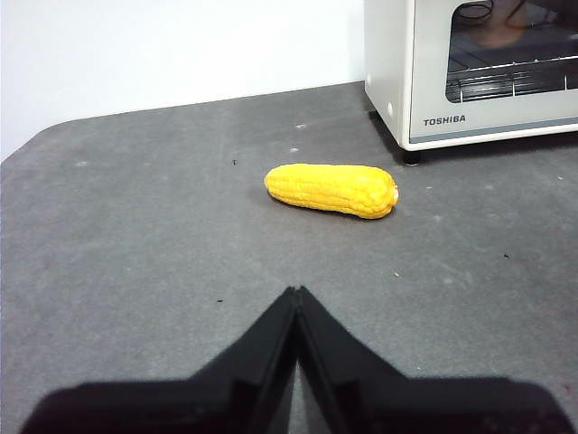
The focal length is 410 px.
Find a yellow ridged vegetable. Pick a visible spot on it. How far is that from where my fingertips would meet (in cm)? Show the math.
Where the fingertips would meet: pixel (299, 316), depth ≈ 12.3 cm
Yellow ridged vegetable: pixel (332, 188), depth ≈ 36.7 cm
Forward = object depth − fingertip depth = 36.7 − 12.3 = 24.4 cm
Right of the fingertips ≈ 3.2 cm
Down from the fingertips ≈ -5.6 cm
Total distance = √(forward² + right² + down²) = √(24.4² + 3.2² + (-5.6)²) = 25.2 cm
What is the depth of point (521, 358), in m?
0.239
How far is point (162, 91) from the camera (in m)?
0.726
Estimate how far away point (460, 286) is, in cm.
29.3
